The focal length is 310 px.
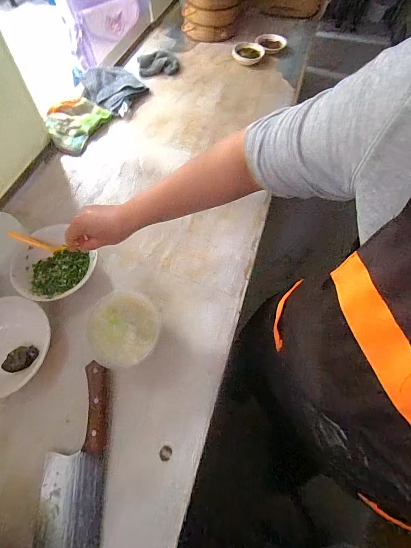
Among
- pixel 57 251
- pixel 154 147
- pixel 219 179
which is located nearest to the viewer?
pixel 219 179

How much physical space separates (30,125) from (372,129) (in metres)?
0.66

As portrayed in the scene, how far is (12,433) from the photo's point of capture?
1.525ft

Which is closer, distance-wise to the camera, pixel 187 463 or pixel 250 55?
pixel 187 463

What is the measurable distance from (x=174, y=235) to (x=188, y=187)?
0.671ft

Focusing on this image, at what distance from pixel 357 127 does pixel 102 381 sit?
1.477ft

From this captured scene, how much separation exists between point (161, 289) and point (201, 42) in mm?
840

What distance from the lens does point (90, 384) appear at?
1.526 feet

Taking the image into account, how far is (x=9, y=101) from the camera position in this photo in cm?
53.0

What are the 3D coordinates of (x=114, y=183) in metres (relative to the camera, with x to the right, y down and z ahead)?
(-0.205, -0.205, 0.643)

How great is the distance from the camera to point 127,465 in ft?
1.49

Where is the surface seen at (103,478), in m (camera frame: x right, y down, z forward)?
(-0.139, 0.266, 0.446)

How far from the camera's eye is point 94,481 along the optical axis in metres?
0.44

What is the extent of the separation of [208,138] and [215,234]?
273 mm

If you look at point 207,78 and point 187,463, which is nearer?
point 187,463

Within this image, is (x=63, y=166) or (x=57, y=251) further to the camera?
(x=63, y=166)

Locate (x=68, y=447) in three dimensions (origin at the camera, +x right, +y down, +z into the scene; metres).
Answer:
(-0.193, 0.234, 0.453)

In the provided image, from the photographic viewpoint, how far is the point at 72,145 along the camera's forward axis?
66.5 cm

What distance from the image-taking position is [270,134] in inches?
12.17

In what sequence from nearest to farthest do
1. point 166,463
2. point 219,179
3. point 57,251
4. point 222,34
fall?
point 219,179, point 166,463, point 57,251, point 222,34

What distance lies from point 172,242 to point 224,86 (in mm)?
518

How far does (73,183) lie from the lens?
632mm

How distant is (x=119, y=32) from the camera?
3.171ft
